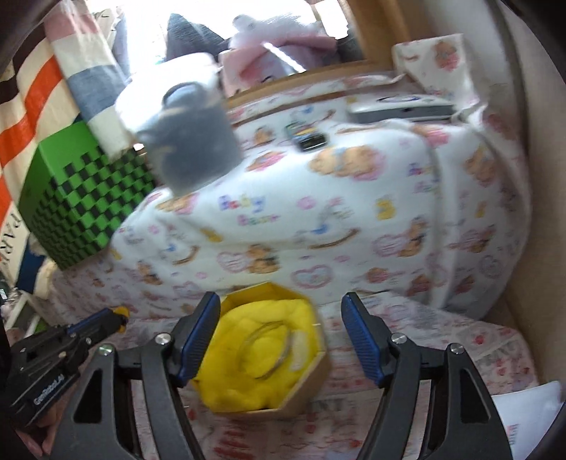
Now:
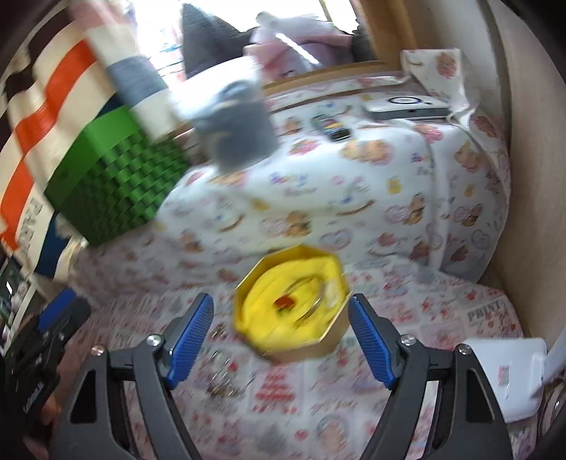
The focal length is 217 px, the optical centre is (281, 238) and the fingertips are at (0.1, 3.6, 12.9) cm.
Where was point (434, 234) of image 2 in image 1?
[438, 267]
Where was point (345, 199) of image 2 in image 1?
[318, 229]
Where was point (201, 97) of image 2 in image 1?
[148, 107]
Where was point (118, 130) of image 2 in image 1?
[72, 147]
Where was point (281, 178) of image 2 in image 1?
[233, 202]
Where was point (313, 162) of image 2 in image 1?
[273, 180]
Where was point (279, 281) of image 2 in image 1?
[244, 324]
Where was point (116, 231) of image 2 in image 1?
[77, 256]
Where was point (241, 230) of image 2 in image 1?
[198, 264]
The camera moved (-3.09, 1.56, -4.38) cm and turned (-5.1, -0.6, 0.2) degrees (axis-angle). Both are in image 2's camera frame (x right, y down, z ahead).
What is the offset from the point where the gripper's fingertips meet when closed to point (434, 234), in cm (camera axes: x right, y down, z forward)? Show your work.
Match in image 1: (438, 267)
Lens distortion: too large to triangulate
Depth ≈ 19.4 cm
Right of the camera ≈ 16.8 cm
Down from the camera ≈ -0.5 cm
Offset = (right, down, depth) - fingertips = (16.8, -0.5, 19.4) - (0.1, 3.6, 12.9) = (16.7, -4.1, 6.5) cm
Between the fingers? no
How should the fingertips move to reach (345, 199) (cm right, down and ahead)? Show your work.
Match in image 1: (318, 229)
Lens distortion: too large to triangulate
Depth ≈ 19.0 cm
Right of the camera ≈ 5.8 cm
Down from the camera ≈ -3.6 cm
Offset = (right, down, depth) - fingertips = (5.8, -3.6, 19.0) - (0.1, 3.6, 12.9) = (5.7, -7.2, 6.1) cm
Between the fingers? no
